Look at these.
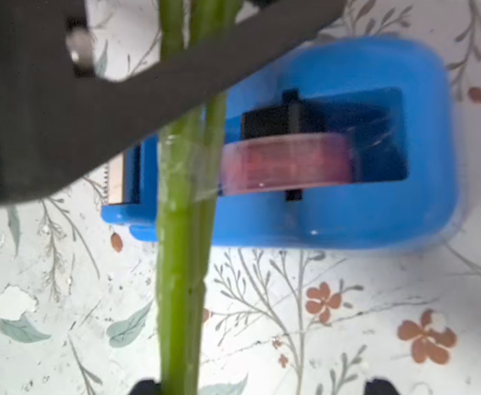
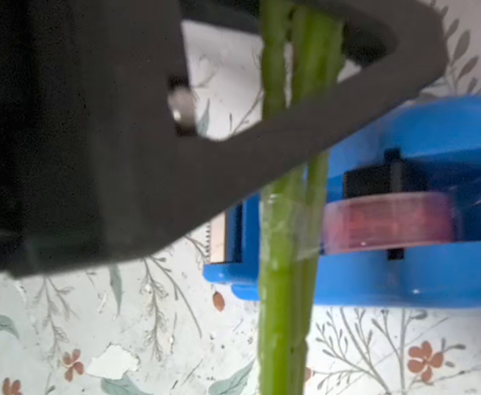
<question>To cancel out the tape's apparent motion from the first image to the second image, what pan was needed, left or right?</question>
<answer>right</answer>
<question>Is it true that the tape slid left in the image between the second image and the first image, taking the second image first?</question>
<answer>yes</answer>
